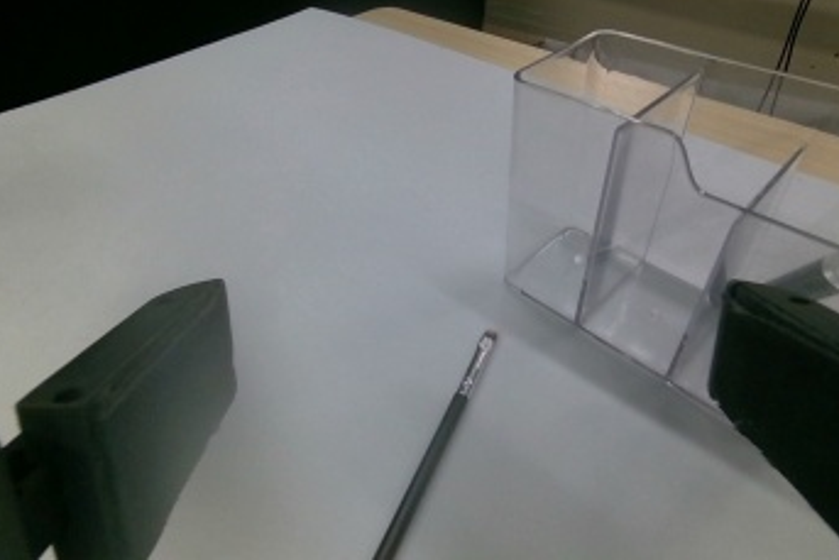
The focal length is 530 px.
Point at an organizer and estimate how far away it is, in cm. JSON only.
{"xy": [713, 169], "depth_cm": 20.7}
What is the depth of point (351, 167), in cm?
32.9
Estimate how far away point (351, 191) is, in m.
0.31
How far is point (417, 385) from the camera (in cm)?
21.2
